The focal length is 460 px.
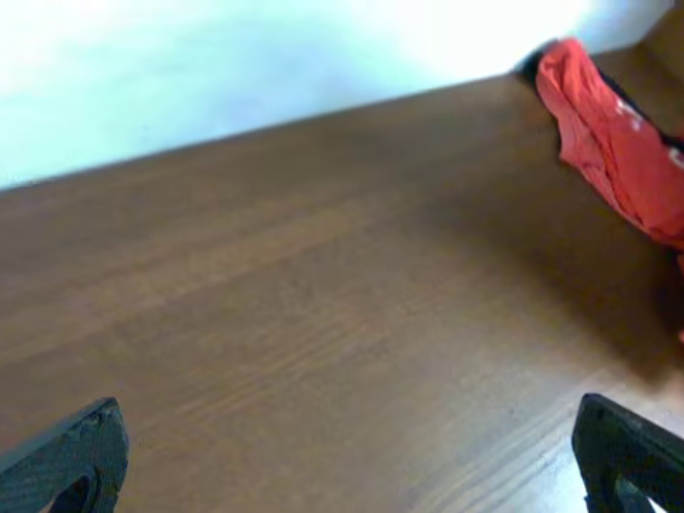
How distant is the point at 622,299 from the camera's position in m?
0.511

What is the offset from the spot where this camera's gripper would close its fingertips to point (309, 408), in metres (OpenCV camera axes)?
(-0.027, 0.086, 0.271)

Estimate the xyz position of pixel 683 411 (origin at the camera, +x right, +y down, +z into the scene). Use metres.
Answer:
(0.349, 0.158, 0.459)

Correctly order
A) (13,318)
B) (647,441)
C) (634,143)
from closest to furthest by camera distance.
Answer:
(647,441) < (13,318) < (634,143)

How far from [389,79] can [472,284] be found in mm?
256

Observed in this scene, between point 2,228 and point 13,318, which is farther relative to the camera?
point 2,228

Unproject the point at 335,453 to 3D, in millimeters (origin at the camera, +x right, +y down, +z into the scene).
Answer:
(-5, 151, 354)

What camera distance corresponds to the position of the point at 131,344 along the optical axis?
1.164ft

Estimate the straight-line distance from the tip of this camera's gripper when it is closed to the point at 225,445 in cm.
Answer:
27.7

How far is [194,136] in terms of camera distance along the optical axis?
0.453 meters

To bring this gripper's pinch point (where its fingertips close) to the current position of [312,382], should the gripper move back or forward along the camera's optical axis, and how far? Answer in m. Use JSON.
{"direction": "forward", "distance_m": 0.281}

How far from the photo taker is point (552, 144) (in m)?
0.615

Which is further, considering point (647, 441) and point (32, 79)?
point (32, 79)

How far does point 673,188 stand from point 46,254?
69.1cm

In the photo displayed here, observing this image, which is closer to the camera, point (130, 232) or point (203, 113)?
point (130, 232)

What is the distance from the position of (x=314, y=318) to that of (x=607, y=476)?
0.330 meters

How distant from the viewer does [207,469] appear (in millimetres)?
327

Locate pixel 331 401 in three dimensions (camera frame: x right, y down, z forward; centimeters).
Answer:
(-0.8, 11.7, 37.3)

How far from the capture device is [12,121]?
34.4 cm

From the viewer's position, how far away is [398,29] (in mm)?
470

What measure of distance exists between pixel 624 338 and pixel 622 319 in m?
0.022

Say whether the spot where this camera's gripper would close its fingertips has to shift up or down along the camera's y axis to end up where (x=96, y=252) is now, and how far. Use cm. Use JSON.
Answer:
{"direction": "up", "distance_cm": 3.7}

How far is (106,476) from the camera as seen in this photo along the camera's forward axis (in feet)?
0.292

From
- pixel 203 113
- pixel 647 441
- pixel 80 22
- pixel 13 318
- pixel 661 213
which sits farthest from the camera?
pixel 661 213

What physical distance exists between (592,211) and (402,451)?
39.5 centimetres

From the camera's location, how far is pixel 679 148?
0.616 meters

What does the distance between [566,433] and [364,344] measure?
0.203 meters
